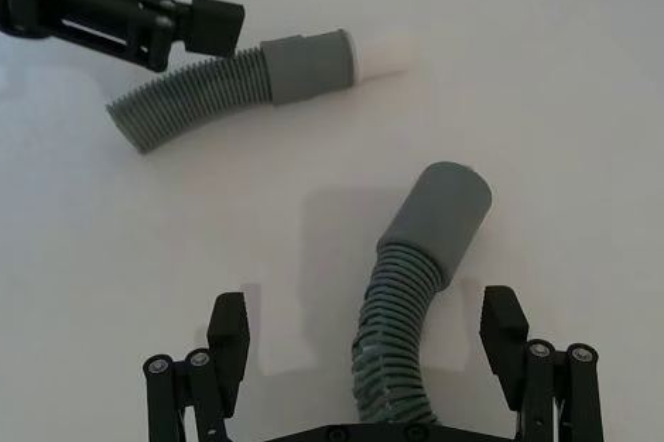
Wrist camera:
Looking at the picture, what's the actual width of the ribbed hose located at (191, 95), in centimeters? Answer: 2.3 cm
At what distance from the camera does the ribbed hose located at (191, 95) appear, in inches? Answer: 9.5 in
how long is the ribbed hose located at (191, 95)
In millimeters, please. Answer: 68 mm
